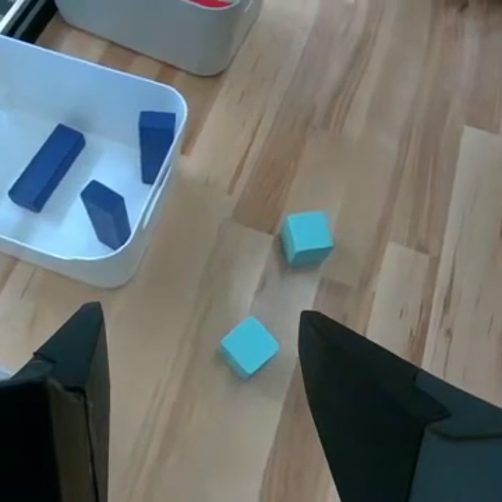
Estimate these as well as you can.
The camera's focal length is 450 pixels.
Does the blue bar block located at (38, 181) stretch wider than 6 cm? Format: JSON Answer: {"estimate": false}
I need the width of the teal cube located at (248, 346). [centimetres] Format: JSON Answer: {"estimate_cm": 3.4}
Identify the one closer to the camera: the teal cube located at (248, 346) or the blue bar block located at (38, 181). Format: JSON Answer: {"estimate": "teal cube"}
